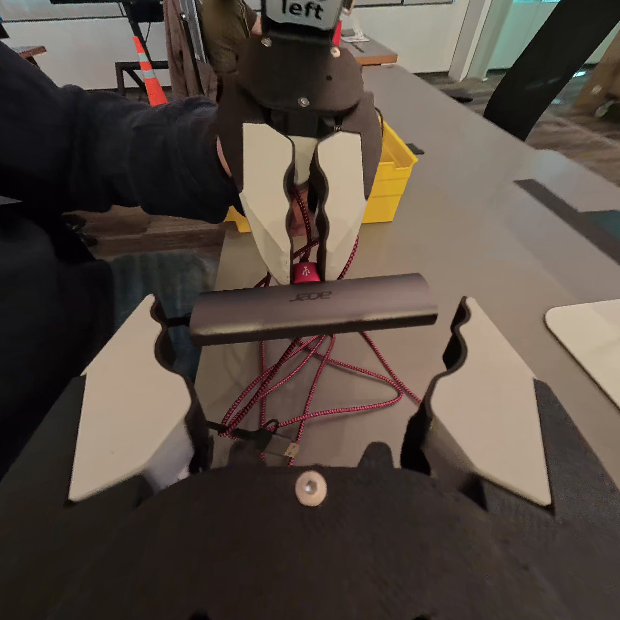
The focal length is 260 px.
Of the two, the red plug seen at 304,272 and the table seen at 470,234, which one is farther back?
The table.

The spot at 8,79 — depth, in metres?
0.238 m.

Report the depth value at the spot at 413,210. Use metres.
0.478 m.

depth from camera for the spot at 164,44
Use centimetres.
313.3 cm.

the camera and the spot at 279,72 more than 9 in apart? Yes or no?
No.

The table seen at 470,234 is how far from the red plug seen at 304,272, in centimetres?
40.3 cm.

